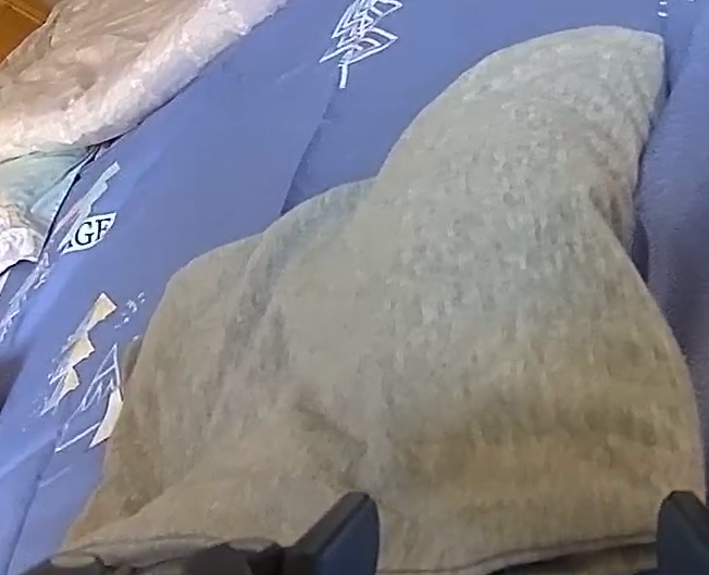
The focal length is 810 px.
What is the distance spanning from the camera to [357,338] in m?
0.259

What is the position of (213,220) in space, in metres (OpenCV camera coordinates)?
(-0.110, -0.052, 0.626)

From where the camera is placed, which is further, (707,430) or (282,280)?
(282,280)

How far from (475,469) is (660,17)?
268 mm

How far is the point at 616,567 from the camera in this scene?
0.584 feet

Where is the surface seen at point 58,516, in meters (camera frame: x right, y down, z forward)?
(-0.197, 0.143, 0.490)

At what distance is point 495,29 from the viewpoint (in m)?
0.488

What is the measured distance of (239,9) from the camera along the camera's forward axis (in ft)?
3.325

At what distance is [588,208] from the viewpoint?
225mm

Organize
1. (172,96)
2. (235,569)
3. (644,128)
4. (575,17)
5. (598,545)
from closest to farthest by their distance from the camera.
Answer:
1. (235,569)
2. (598,545)
3. (644,128)
4. (575,17)
5. (172,96)

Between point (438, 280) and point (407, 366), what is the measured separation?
0.028 metres

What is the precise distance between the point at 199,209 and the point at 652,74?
1.466 ft

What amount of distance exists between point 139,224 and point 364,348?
0.578 meters

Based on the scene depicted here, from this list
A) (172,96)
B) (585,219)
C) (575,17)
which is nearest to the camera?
(585,219)

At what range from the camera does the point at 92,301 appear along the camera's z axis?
73.9 centimetres

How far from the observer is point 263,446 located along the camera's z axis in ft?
0.883

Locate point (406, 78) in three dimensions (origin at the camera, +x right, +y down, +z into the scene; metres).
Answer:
(0.032, -0.141, 0.537)

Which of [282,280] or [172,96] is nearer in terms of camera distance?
[282,280]

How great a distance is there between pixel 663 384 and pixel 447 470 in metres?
0.062

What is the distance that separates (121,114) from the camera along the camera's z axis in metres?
1.165

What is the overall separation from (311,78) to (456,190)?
46.3 cm

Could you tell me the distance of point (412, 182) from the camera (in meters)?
0.278
